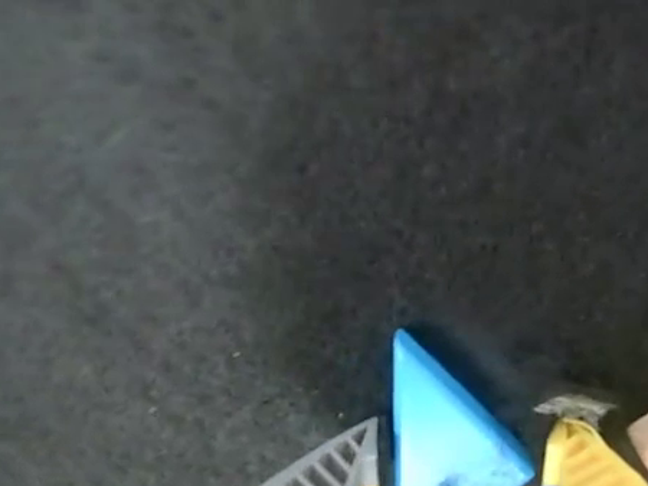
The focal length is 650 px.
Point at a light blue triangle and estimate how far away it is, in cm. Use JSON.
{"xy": [441, 462], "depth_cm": 11.3}
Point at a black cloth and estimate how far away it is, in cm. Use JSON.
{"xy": [189, 217], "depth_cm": 10.8}
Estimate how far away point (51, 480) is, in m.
0.128
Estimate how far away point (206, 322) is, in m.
0.115
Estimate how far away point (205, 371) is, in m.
0.119
